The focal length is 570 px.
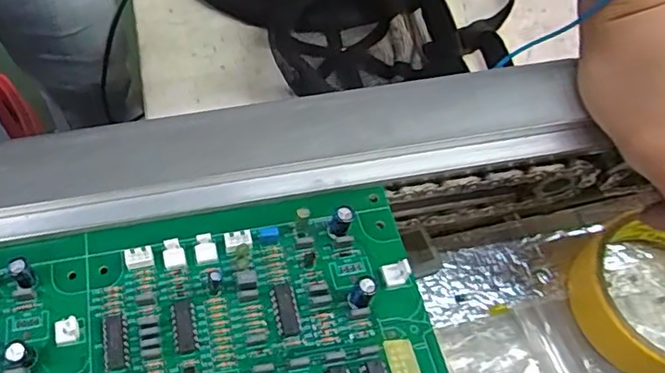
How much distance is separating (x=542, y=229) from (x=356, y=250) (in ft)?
0.538

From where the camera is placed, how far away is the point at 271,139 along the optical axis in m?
0.241

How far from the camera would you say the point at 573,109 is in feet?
0.867

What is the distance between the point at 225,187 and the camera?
0.757 ft

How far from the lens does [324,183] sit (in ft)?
0.780

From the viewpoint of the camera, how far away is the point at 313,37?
618 mm

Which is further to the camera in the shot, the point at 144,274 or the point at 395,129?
the point at 395,129

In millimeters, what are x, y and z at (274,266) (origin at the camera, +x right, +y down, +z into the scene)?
(-23, 31, 222)

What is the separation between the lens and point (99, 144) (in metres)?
0.229

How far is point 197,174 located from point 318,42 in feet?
1.370

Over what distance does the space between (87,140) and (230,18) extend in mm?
413

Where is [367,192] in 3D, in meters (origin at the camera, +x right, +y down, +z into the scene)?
(0.013, 0.002, 0.243)

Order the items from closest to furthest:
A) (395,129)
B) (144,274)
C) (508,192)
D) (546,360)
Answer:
(144,274)
(395,129)
(508,192)
(546,360)

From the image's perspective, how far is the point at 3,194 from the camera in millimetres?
219

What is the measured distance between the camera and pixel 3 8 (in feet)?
1.627

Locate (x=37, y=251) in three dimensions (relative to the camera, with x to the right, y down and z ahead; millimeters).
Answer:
(-116, 26, 210)

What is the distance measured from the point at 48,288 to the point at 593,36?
0.802ft

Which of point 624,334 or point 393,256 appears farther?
point 624,334

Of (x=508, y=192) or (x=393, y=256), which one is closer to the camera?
(x=393, y=256)

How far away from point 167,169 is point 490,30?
48.3 cm

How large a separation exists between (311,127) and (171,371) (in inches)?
4.45

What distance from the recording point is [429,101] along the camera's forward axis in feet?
0.836

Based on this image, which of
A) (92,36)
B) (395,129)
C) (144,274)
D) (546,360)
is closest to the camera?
(144,274)
